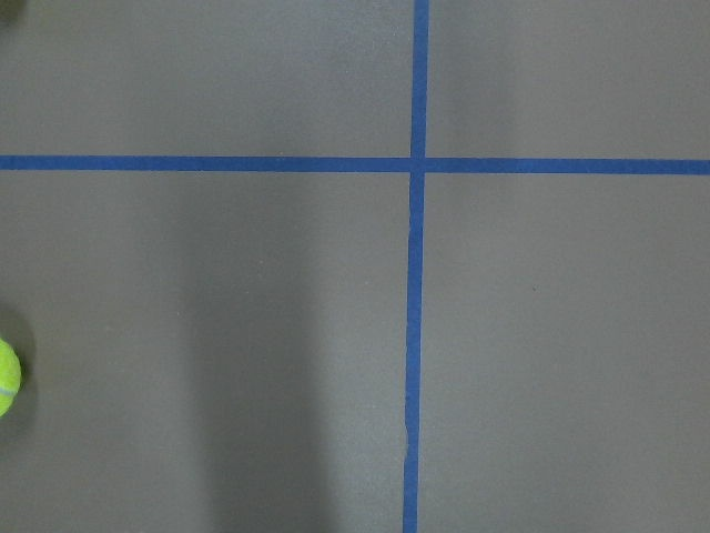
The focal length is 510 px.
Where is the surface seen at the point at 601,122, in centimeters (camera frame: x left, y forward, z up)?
(-16.6, 34.4, 9.6)

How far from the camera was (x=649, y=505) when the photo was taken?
0.359 meters

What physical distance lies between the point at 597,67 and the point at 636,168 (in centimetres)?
7.3

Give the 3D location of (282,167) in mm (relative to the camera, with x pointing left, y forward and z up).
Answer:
(50, 353, 67)

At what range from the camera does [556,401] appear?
14.02 inches

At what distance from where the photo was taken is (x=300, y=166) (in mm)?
352

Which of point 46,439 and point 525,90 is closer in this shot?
point 525,90

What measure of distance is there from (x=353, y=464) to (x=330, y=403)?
47 millimetres

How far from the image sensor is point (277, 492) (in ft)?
1.200

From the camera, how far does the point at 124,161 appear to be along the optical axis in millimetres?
355

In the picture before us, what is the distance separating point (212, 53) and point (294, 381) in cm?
23.3

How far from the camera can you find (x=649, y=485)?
14.09 inches

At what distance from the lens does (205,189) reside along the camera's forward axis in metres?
0.355

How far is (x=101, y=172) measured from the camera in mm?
356

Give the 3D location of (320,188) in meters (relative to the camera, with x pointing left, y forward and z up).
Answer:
(0.024, 0.353, 0.053)

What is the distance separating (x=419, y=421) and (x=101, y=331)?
234 millimetres

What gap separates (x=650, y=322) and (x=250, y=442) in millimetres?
291

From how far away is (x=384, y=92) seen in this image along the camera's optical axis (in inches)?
13.68

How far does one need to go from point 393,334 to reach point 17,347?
0.269 m
